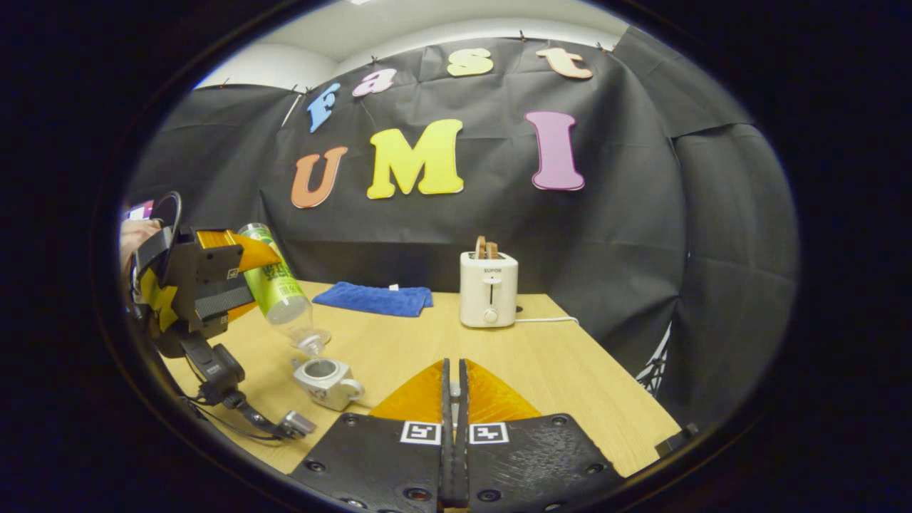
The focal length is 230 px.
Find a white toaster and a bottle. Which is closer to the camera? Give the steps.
White toaster: pixel (489, 273), depth: about 47.7 cm
Bottle: pixel (286, 307), depth: about 19.9 cm
Compare the depths: 19.9 < 47.7
Closer: bottle
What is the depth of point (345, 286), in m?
0.78
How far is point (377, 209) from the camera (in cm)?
78.7
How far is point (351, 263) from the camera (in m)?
0.86
